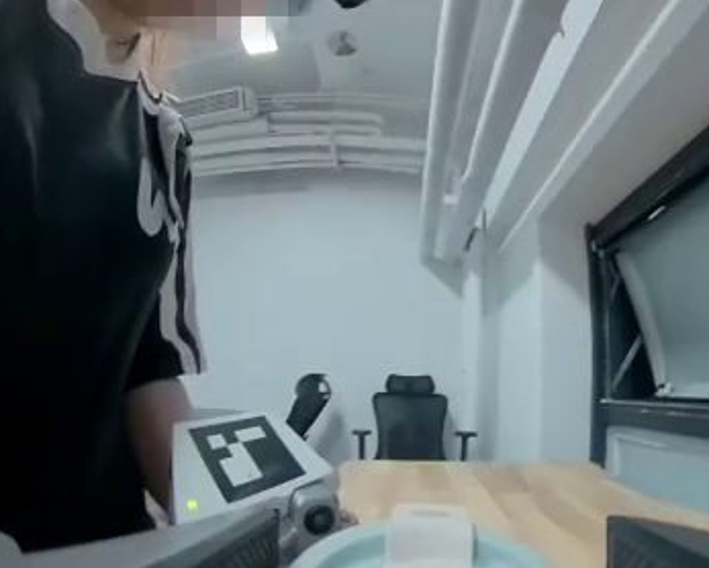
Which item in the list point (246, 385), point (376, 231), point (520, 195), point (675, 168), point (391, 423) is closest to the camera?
point (675, 168)

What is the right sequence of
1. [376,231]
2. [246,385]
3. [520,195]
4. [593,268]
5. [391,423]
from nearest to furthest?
1. [593,268]
2. [520,195]
3. [391,423]
4. [246,385]
5. [376,231]

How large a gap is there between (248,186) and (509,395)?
279.6cm

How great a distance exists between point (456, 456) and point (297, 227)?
2.25 metres

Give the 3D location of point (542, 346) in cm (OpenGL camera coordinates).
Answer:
(78.7, -23.5, -112.1)

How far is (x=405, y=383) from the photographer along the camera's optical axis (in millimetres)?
2069

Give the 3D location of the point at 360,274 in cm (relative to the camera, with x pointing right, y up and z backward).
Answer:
(4.7, 7.5, -252.1)

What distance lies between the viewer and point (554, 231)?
50.41 inches

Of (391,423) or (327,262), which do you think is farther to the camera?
(327,262)

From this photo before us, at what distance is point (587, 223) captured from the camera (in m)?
1.23

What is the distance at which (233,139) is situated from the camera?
262.4 centimetres

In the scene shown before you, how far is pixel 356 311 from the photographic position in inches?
95.51

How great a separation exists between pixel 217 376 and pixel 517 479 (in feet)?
7.88

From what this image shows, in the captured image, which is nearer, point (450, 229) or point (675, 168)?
point (675, 168)

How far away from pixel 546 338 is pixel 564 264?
0.37 metres

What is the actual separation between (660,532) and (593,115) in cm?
131.3

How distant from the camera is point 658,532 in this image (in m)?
0.03

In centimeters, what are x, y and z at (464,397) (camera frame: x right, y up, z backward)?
(68.0, -69.8, -174.3)

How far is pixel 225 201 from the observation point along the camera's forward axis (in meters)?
2.95

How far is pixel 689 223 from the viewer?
0.72 metres

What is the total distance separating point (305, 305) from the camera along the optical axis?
250.1cm

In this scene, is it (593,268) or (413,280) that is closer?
(593,268)

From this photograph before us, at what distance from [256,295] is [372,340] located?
1.03 metres
